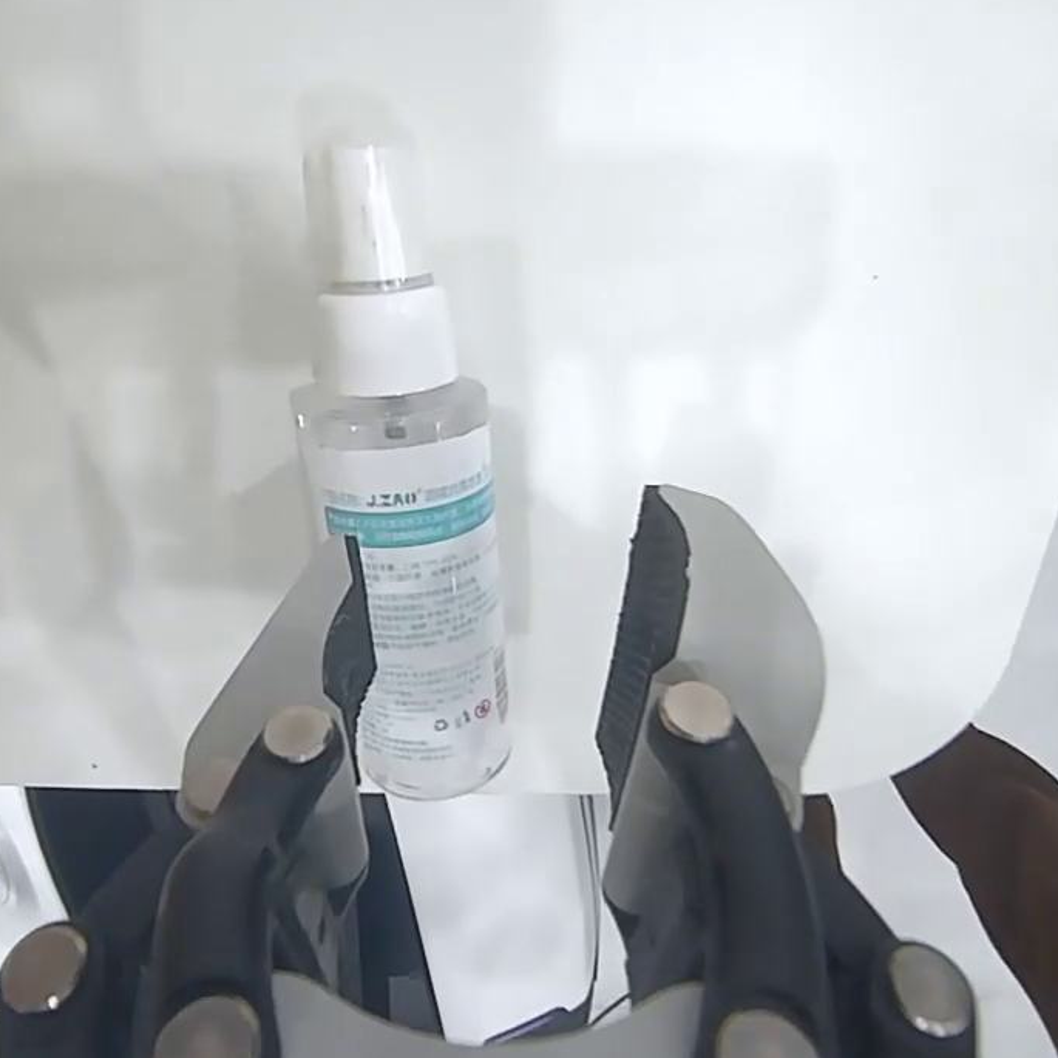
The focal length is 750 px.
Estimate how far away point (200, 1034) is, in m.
0.060
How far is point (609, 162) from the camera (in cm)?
15.2
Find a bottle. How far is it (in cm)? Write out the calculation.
Position in the image: (391, 427)
Edge pixels: (308, 477), (490, 448)
Span in the image = sqrt((490 - 308)^2 + (477 - 448)^2) = 184 px
True span ≈ 3.7 cm
Distance = focal length * true span / span in the image = 750 * 3.7 / 184 = 15.1 cm
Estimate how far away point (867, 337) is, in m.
0.166
